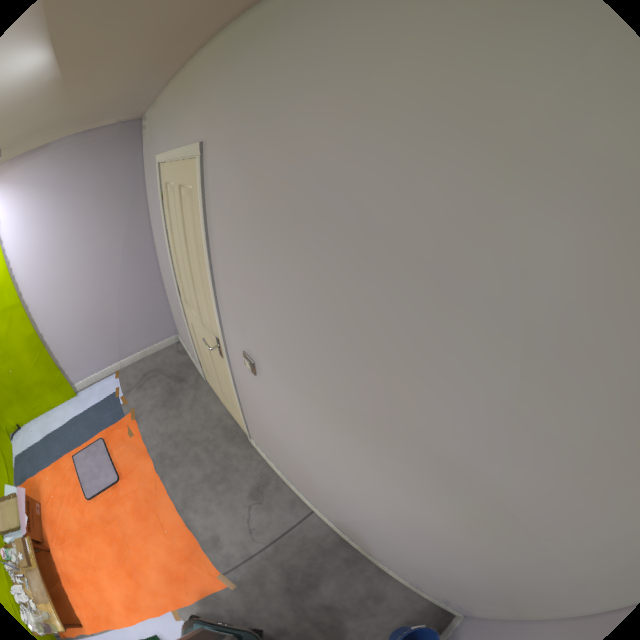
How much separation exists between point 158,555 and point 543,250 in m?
2.351

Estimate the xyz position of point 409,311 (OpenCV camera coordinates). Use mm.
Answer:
(143, -14, 394)

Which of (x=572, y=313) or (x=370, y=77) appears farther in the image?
(x=370, y=77)

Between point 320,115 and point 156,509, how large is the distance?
92.58 inches

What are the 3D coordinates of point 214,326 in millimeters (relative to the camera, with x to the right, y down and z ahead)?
(-562, 35, 1293)

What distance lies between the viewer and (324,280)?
0.516 metres

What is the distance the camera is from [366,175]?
348 mm

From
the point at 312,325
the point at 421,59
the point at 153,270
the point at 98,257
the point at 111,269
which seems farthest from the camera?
the point at 153,270

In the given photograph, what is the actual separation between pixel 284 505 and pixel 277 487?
15.5 centimetres

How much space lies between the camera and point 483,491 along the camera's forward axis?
0.386 meters

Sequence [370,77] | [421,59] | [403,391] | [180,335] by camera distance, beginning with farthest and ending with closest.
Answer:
1. [180,335]
2. [403,391]
3. [370,77]
4. [421,59]

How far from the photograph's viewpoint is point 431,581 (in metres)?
0.745

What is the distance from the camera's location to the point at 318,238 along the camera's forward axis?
18.90 inches

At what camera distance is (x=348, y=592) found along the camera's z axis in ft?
3.254

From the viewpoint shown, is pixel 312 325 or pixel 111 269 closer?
pixel 312 325

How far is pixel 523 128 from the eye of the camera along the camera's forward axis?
16.4cm

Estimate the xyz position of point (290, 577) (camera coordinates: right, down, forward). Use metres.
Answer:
(-0.193, 1.682, 1.071)

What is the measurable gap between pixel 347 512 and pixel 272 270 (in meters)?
1.181

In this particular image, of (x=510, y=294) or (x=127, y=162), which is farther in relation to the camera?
(x=127, y=162)

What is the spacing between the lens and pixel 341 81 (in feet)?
0.944

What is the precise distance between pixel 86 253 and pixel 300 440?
234.7 centimetres

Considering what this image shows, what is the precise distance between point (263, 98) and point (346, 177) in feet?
1.027

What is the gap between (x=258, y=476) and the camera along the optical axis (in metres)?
1.679
